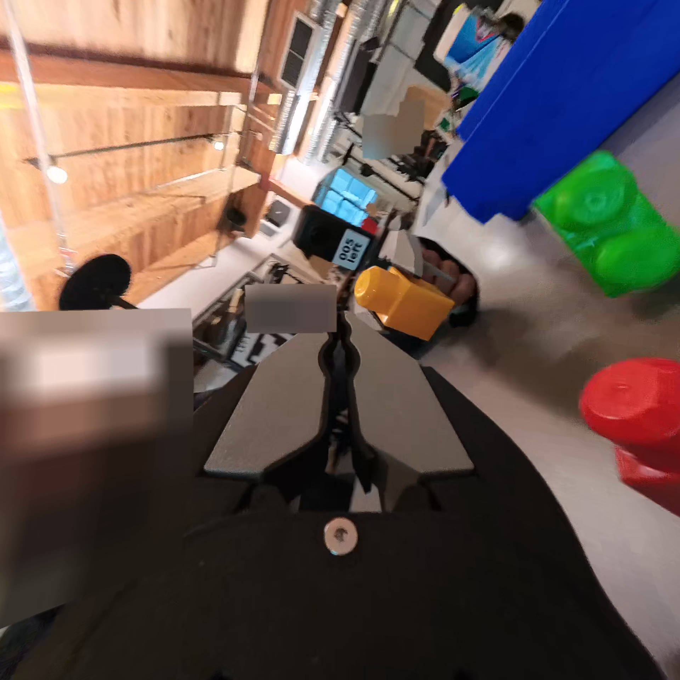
Find the distance between the green block at pixel (607, 228) and the red block at pixel (640, 412).
Answer: In the real scene, the green block at pixel (607, 228) and the red block at pixel (640, 412) are separated by 10.0 cm, point to point.
Estimate how far from the lens the red block at pixel (640, 412) is.
Answer: Measured from the camera, the red block at pixel (640, 412) is 7.4 cm away.
Compare the depth of the surface at (460, 467) and the green block at pixel (607, 228). Which is farther?
Answer: Measured from the camera, the farther of the surface at (460, 467) and the green block at pixel (607, 228) is the green block at pixel (607, 228).
How much is the distance from the surface at (460, 467) to the orange block at pixel (404, 307)?
Answer: The distance of the surface at (460, 467) from the orange block at pixel (404, 307) is about 12.0 cm.
What is the depth value of the orange block at pixel (404, 307)?
Answer: From the lens, the orange block at pixel (404, 307) is about 17.5 cm away.
What distance is the surface at (457, 191) from the camera at?
Answer: The range from the camera to the surface at (457, 191) is 31.0 cm.
